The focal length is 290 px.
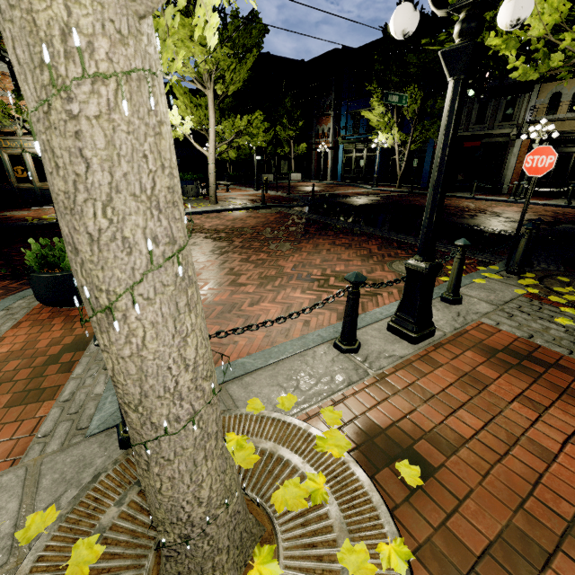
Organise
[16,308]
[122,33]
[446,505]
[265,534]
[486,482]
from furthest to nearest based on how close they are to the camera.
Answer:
[16,308]
[486,482]
[446,505]
[265,534]
[122,33]

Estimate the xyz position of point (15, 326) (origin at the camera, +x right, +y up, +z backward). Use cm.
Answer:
(-331, -48, -350)

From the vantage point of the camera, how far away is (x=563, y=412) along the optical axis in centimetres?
226

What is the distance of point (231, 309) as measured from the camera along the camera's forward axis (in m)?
4.13

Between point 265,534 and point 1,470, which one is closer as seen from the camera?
point 265,534

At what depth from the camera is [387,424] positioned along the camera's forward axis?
216 centimetres

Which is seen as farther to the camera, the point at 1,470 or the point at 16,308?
the point at 16,308

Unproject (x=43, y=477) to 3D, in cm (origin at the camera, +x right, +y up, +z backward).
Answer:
(-151, -118, -178)

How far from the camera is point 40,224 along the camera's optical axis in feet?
30.2

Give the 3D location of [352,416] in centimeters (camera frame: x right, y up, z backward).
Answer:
(51, -100, -224)

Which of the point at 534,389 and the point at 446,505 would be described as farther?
the point at 534,389

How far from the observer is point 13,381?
2625mm

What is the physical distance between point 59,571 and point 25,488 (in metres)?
0.63

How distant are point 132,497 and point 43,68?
6.64ft

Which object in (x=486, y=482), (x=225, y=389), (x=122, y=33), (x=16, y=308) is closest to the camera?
(x=122, y=33)

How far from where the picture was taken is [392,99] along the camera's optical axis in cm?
1389

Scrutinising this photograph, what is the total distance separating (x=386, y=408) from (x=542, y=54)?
5.50m

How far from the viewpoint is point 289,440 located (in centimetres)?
200

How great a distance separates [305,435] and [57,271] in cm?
383

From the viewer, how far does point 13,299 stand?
13.4ft

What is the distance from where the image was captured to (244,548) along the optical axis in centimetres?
137

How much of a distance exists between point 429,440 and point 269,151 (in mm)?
31118

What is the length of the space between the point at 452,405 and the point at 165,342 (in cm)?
240
